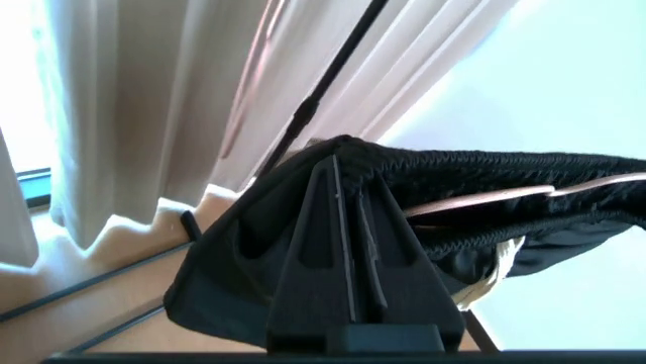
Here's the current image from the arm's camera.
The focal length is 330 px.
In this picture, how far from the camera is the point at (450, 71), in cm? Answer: Around 146.0cm.
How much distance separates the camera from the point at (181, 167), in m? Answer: Around 1.004m.
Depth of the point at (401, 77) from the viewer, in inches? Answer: Around 49.6in.
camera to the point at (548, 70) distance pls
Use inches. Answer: Around 47.1in.
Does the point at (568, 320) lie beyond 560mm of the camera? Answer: Yes.
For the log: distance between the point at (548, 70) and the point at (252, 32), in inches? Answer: Around 43.8in.
